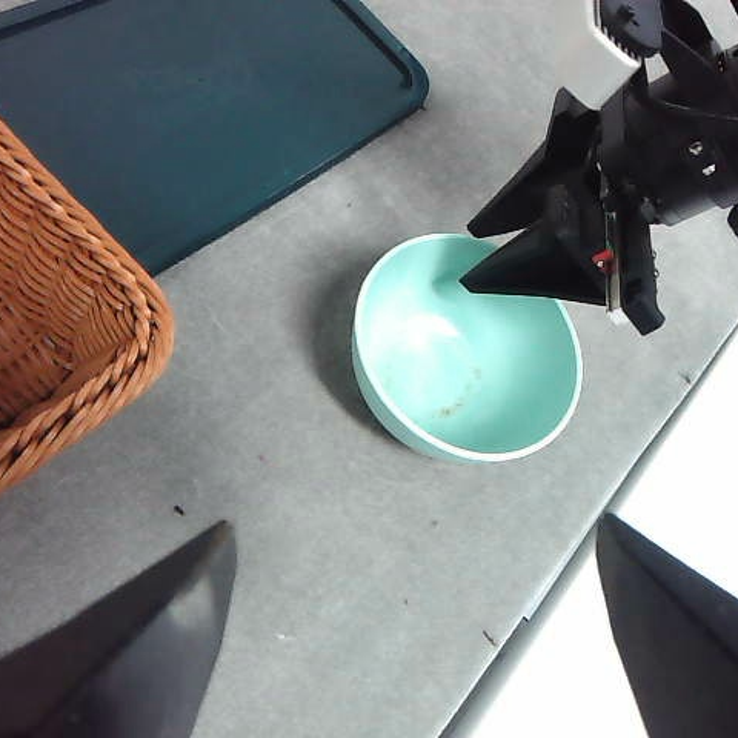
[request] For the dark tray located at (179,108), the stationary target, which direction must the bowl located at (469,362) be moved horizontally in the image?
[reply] left
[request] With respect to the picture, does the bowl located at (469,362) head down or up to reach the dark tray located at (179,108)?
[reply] up
